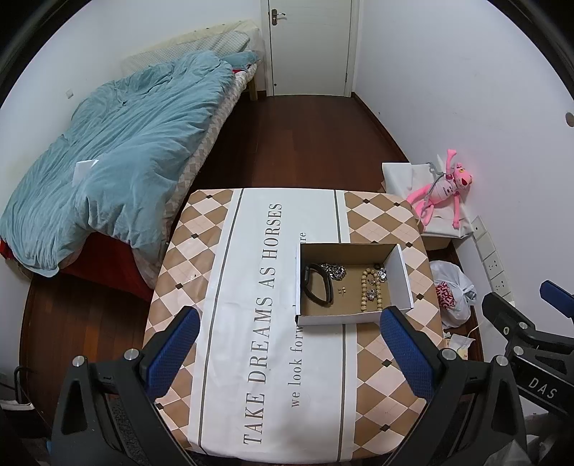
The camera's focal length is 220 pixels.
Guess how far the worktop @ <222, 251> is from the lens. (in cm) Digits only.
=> 42.9
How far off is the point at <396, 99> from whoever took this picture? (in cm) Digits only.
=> 115.8
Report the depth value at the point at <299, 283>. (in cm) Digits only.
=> 31.5
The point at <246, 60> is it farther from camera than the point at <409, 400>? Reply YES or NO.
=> YES
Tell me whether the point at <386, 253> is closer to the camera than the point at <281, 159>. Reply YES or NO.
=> YES
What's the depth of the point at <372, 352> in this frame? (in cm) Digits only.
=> 31.5
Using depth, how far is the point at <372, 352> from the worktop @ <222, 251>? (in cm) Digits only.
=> 33.8
